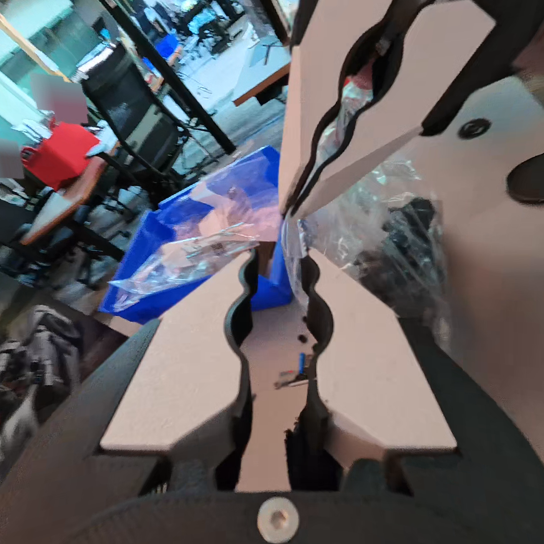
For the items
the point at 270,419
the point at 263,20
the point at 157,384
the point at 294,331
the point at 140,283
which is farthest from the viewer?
the point at 263,20

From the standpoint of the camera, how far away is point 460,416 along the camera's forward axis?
66mm

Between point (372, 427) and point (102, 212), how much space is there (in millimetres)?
4932

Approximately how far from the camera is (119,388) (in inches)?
2.91

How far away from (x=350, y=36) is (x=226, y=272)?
0.10 metres

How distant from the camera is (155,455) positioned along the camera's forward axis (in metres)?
0.06

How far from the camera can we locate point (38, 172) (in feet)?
7.74

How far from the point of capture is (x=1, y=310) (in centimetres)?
41.1

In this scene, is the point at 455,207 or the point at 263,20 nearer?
the point at 455,207

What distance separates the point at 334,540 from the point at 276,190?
0.48 m

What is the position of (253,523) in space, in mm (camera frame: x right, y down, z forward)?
(-3, 37, 48)

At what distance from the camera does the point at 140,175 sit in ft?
7.47

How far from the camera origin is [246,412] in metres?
0.07

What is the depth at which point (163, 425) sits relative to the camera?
66 mm

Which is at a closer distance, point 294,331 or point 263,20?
point 294,331

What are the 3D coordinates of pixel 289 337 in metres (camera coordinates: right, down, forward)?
(0.021, 0.079, 0.394)

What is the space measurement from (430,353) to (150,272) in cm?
38.8

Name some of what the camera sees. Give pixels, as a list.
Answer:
- clear plastic bag (379,216)
